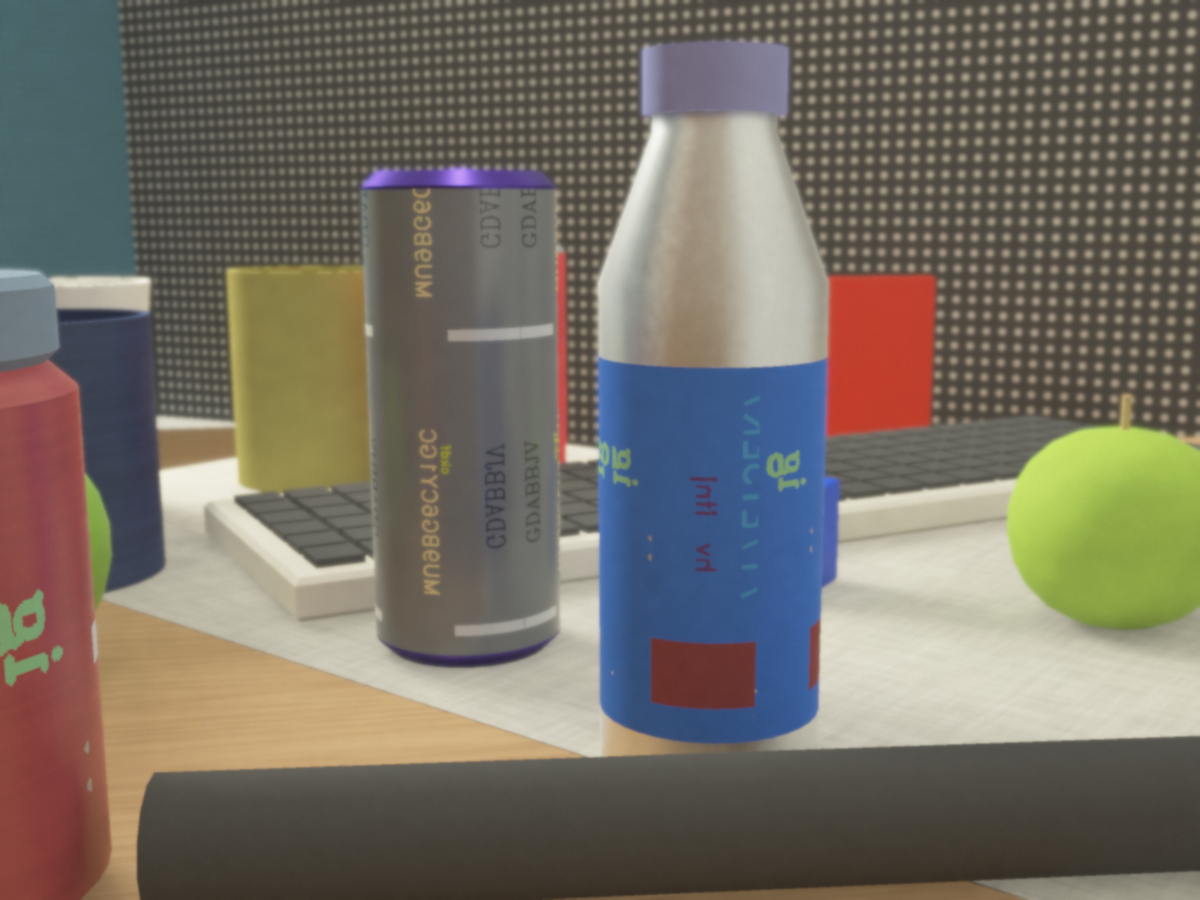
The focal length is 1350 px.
The real width of the can at pixel (463, 412) is roughly 52 mm.
Lengthwise, the can at pixel (463, 412) comes in at around 132 mm.
For the bottle versus the mug at pixel (299, 376), closer to the camera is the bottle.
